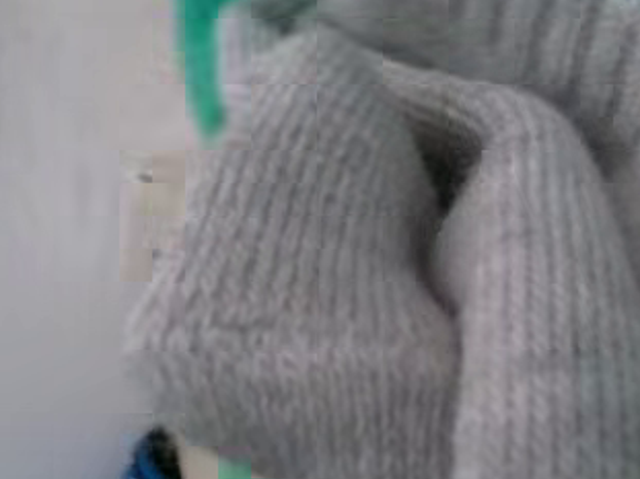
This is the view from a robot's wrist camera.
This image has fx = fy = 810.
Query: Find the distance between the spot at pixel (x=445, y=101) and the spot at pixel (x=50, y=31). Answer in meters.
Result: Roughly 0.649 meters in a straight line.
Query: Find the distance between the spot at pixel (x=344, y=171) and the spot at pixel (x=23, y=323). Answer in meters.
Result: Roughly 0.754 meters in a straight line.
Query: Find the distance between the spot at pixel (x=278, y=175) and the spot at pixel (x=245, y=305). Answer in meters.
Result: Roughly 0.010 meters in a straight line.
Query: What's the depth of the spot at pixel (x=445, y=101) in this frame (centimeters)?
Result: Around 6.8 centimeters.
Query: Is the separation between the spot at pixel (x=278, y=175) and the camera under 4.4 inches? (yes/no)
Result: Yes
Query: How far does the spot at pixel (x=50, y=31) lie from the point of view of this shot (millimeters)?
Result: About 664 millimeters from the camera.
